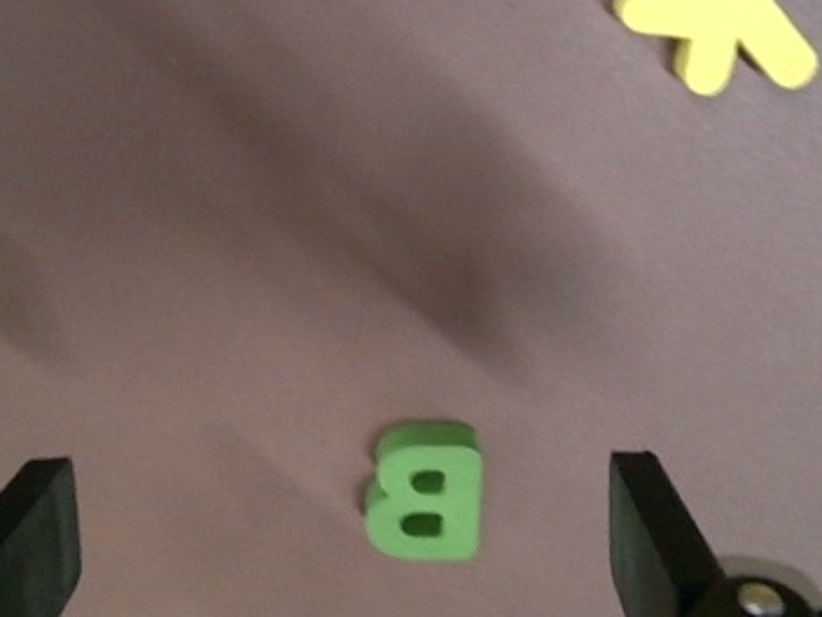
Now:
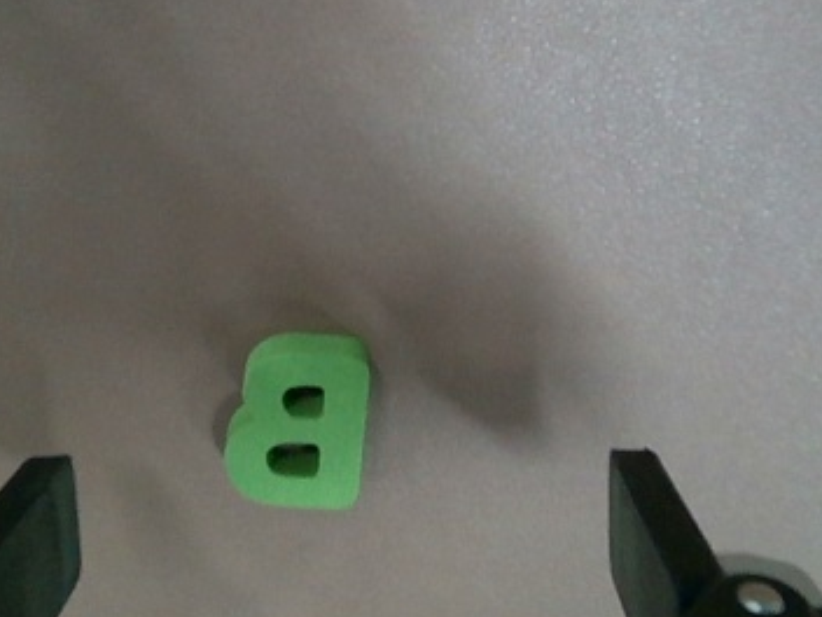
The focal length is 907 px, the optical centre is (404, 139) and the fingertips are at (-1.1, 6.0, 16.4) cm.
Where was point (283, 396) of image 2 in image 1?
[411, 477]
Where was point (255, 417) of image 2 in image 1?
[389, 493]
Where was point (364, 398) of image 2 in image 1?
[478, 478]
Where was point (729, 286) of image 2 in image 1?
[790, 367]
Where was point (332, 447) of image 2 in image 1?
[453, 515]
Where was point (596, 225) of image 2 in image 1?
[670, 330]
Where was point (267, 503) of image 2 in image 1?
[401, 557]
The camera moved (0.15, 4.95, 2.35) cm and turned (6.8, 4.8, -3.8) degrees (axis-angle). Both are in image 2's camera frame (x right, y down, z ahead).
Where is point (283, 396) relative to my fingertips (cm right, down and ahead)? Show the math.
In image 1: (411, 477)
Lens distortion: small
Corrected for the turn = (411, 477) rotated by (-6.8, -4.8, 3.8) degrees = (306, 605)
Parallax in y = 605 - 396 = 209 px
Pixels from centre = 605 - 139 = 466 px
Depth = (focal length · move down - pixels from centre · move ahead) / parallax = (907 · 4.95 - 466 · 2.35) / 209 = (4489.65 - 1095.1) / 209 = 3394.55 / 209 = 16.2 cm
Right of the camera = (x - centre x) · depth / focal length = (283 - 404) · 16.2 / 907 = -2.2 cm
Down from the camera = (y - centre y) · depth / focal length = (396 - 139) · 16.2 / 907 = 4.6 cm
From the fingertips = (right, down, depth) - fingertips = (-2.2, 4.6, 16.2) - (-1.1, 6.0, 16.4) = (-1.1, -1.4, -0.2) cm
Between the fingers? maybe
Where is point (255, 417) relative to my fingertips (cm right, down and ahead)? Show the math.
In image 1: (389, 493)
Lens distortion: small
Corrected for the turn = (389, 493) rotated by (-6.8, -4.8, 3.8) degrees = (281, 622)
Parallax in y = 622 - 417 = 205 px
Pixels from centre = 622 - 139 = 483 px
Depth = (focal length · move down - pixels from centre · move ahead) / parallax = (907 · 4.95 - 483 · 2.35) / 205 = (4489.65 - 1135.05) / 205 = 3354.6 / 205 = 16.4 cm
Right of the camera = (x - centre x) · depth / focal length = (255 - 404) · 16.4 / 907 = -2.7 cm
Down from the camera = (y - centre y) · depth / focal length = (417 - 139) · 16.4 / 907 = 5.0 cm
From the fingertips = (right, down, depth) - fingertips = (-2.7, 5.0, 16.4) - (-1.1, 6.0, 16.4) = (-1.6, -1.0, 0.0) cm
Between the fingers? yes
